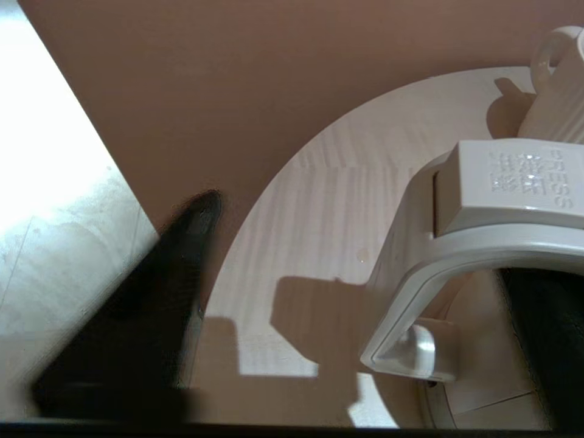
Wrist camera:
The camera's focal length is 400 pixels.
pixel <235, 20>/pixel <11, 334> farther from lens: pixel <11, 334>
depth reading for pixel <312, 22> (millimetres): 392
camera proximity pixel <474, 114> vs pixel <179, 84>: pixel <474, 114>
larger camera distance pixel <317, 116> or pixel <226, 182>: pixel <226, 182>
range pixel <11, 334> to pixel <312, 22> (millimetres): 1116
